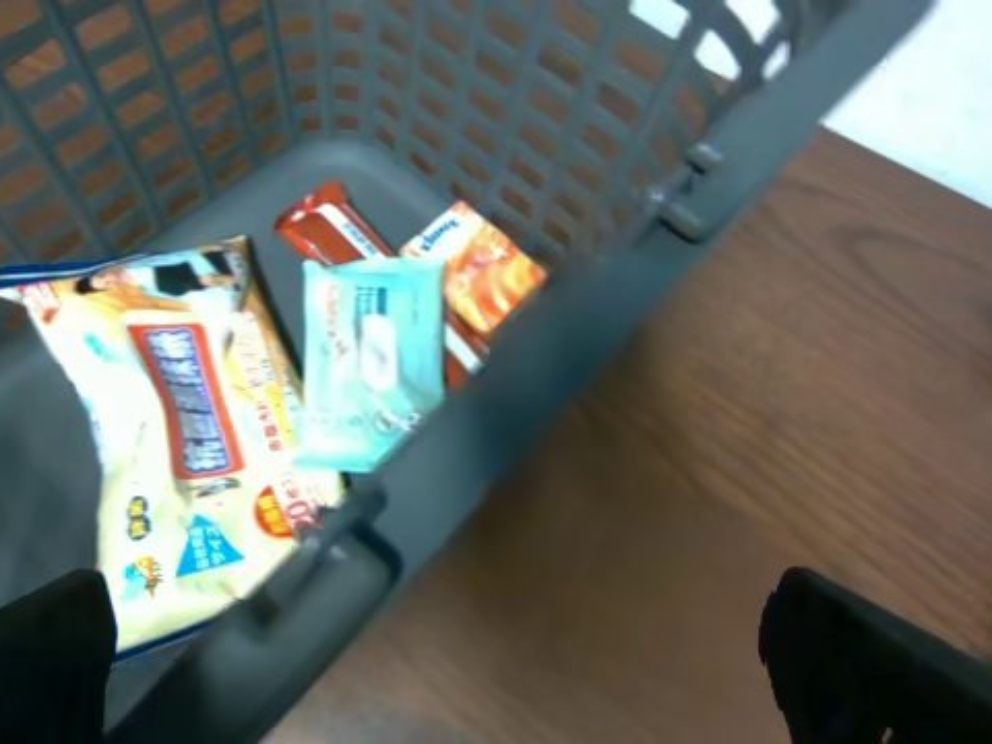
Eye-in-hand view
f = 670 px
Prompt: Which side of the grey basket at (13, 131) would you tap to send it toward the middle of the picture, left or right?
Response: left

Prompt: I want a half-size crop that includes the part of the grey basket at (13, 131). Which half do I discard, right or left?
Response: right

